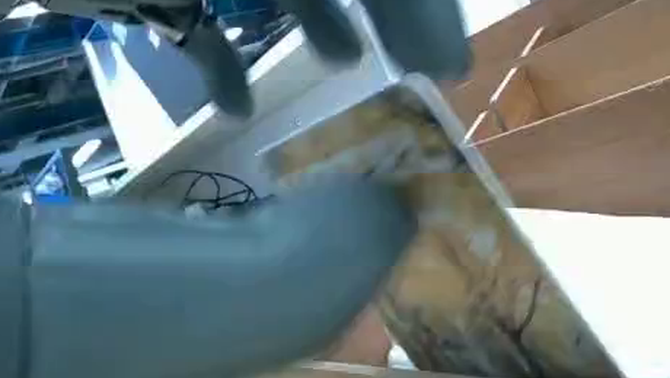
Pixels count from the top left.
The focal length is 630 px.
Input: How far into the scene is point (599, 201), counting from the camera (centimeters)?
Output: 16.3cm
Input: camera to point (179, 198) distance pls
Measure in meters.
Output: 1.007m
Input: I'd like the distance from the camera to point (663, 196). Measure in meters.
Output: 0.150m
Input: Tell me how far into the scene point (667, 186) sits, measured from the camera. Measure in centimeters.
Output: 14.8cm
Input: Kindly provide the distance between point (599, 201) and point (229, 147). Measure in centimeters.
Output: 76.7cm
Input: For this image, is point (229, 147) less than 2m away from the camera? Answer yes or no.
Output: yes
